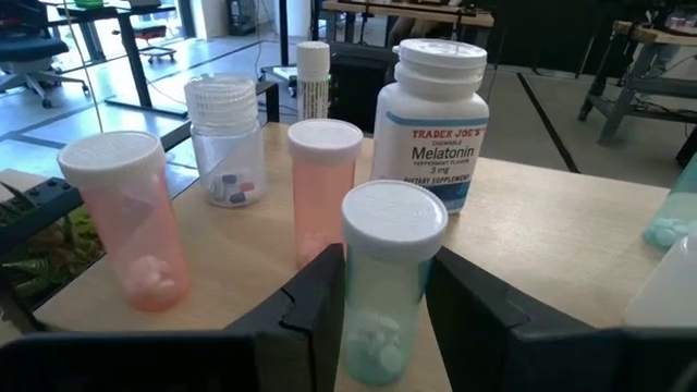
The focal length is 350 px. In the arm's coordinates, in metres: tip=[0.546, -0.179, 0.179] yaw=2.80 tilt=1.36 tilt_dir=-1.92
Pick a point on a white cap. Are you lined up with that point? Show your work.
White cap: pixel (394, 211)
Going straight down, the gripper lands at: (390, 257)
Offset right in the image ≈ -0.002 m
Offset up in the image ≈ -0.009 m (as if seen from straight overhead; perspective puts the point's pixel above the landing spot)
Image right, in the arm's axes = (cos(yaw), sin(yaw)) = (cos(2.80), sin(2.80)) = (-0.942, 0.335)
Image up, in the arm's axes = (-sin(yaw), cos(yaw)) = (-0.335, -0.942)
Move = offset right × image right + offset up × image up = -0.002 × (-0.942, 0.335) + (-0.009) × (-0.335, -0.942) = (0.005, 0.008) m
New position = tip + move = (0.546, -0.179) + (0.005, 0.008) = (0.551, -0.171) m
Distance to move = √(0.005² + 0.008²) = 0.009 m
Lined up (within 0.02 m)? 0.009 < 0.02, so yes
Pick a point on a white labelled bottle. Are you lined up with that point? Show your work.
White labelled bottle: pixel (435, 113)
Going straight down, the gripper lands at: (390, 257)
Offset right in the image ≈ 0.023 m
Offset up in the image ≈ 0.068 m
Image right, in the arm's axes = (cos(yaw), sin(yaw)) = (cos(2.80), sin(2.80)) = (-0.942, 0.335)
Image up, in the arm's axes = (-sin(yaw), cos(yaw)) = (-0.335, -0.942)
Move = offset right × image right + offset up × image up = 0.023 × (-0.942, 0.335) + 0.068 × (-0.335, -0.942) = (-0.044, -0.056) m
New position = tip + move = (0.546, -0.179) + (-0.044, -0.056) = (0.502, -0.235) m
Distance to move = √((-0.044)² + (-0.056)²) = 0.071 m
Lined up (within 0.02 m)? 0.071 ≥ 0.02, so no
